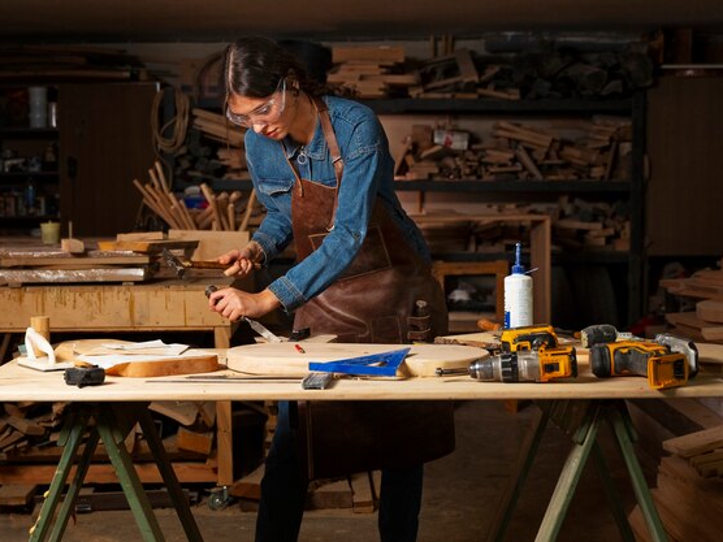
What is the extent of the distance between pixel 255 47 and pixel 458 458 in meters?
3.27

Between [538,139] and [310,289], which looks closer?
[310,289]

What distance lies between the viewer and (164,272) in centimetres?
509

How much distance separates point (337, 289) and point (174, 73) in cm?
627

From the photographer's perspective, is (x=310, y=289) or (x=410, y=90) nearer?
(x=310, y=289)

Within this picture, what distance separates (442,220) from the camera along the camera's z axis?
7.52 meters

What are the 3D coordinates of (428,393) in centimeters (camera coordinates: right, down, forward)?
(16, 29, 261)

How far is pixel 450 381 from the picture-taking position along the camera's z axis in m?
2.73

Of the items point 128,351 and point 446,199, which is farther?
point 446,199

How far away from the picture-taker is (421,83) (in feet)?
28.0

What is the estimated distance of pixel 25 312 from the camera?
467cm

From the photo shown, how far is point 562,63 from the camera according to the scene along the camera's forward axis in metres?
8.38

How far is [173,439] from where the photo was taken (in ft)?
16.5

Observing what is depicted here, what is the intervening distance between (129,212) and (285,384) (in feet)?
20.9

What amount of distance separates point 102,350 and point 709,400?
339 centimetres

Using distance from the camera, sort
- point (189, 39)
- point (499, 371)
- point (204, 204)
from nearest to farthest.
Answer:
point (499, 371) → point (204, 204) → point (189, 39)

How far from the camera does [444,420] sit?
334 centimetres

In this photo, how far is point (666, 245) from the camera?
8669 mm

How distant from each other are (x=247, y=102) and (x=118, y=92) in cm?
595

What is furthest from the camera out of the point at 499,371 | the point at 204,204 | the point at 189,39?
the point at 189,39

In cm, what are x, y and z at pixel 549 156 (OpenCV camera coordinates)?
(149, -90, 860)

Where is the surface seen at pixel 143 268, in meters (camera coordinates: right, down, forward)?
(-0.93, -0.01, 4.66)

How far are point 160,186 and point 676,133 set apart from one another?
407 centimetres
